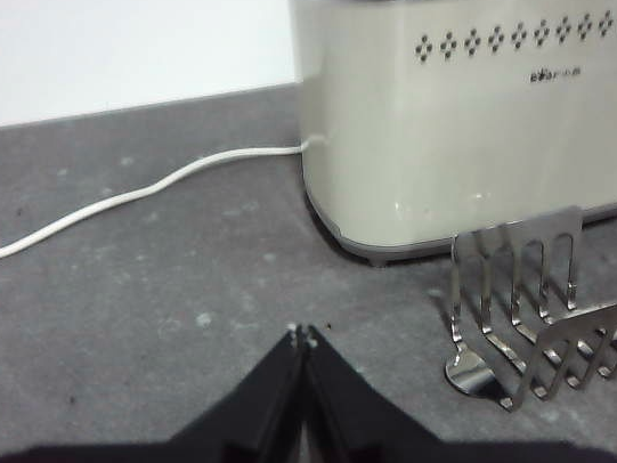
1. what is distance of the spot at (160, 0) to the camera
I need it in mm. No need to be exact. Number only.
661
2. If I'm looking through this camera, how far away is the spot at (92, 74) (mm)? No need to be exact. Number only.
683
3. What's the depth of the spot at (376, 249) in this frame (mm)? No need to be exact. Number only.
341
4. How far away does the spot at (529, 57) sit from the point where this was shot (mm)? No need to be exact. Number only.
285
